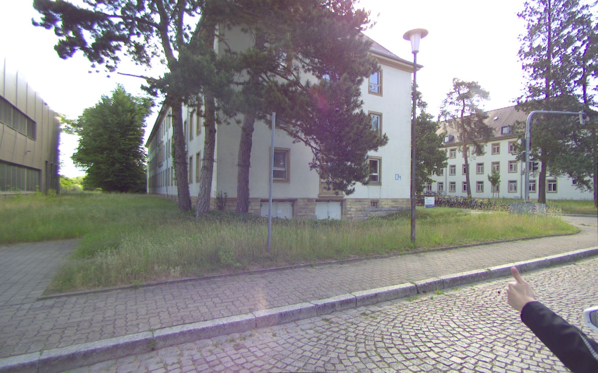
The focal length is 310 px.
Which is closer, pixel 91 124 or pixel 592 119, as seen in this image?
pixel 592 119

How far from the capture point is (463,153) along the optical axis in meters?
52.1

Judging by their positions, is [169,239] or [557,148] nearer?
[169,239]

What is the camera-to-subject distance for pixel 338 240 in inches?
297

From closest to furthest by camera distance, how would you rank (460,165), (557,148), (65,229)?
1. (65,229)
2. (557,148)
3. (460,165)

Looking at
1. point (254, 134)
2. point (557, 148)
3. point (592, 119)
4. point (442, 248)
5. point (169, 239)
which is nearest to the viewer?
point (169, 239)

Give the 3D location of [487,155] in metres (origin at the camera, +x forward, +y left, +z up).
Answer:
(59.80, -36.35, 6.15)

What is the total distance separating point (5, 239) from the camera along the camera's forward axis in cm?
812

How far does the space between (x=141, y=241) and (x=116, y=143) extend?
43.7m

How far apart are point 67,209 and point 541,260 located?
1784 centimetres

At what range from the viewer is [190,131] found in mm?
25935

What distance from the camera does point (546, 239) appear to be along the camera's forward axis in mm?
9468

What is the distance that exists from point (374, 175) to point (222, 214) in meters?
16.7

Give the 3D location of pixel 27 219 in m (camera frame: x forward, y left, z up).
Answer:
(10.61, 9.47, -1.03)

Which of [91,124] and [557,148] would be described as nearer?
[557,148]

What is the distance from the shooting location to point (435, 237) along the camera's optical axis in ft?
27.3

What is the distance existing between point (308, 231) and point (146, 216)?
25.0 ft

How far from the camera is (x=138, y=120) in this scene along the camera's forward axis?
48.7 metres

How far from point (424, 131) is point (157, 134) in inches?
1621

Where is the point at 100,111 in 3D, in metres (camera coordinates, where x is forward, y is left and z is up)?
(44.81, 29.35, 10.87)

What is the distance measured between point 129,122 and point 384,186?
38810mm

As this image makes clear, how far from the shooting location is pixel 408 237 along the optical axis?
7912mm

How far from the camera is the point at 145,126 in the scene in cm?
5225
